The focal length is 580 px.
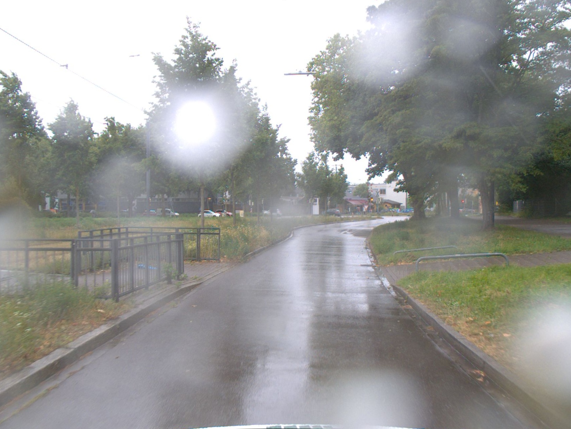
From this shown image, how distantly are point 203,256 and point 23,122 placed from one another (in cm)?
1453

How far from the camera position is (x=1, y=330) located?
556 cm

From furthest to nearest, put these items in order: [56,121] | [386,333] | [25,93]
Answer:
[56,121]
[25,93]
[386,333]

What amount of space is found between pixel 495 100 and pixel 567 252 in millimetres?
10492

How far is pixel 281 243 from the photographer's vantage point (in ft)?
83.0

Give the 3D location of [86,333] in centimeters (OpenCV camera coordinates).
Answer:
(-233, 132, 673)

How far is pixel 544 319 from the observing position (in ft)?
23.2

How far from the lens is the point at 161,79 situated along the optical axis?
65.7 feet

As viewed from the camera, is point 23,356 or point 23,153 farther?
point 23,153

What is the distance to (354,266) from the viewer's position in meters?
16.4

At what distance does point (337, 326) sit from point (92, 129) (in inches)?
1082

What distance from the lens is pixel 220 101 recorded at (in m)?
20.2

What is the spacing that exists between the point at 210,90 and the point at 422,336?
14400 mm

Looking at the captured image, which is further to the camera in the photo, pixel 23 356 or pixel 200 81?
pixel 200 81

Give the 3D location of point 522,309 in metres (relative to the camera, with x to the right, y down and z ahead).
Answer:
(3.21, 1.22, 7.84)

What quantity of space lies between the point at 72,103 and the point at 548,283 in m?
29.5

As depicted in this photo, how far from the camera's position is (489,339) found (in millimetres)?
6754

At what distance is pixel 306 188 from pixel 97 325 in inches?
2087

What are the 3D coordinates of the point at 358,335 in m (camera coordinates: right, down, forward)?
(0.92, 1.46, 7.35)

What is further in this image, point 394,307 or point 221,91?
point 221,91

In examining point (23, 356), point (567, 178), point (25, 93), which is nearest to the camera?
point (23, 356)

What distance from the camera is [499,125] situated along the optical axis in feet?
80.8

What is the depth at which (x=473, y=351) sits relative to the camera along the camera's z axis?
20.7 feet
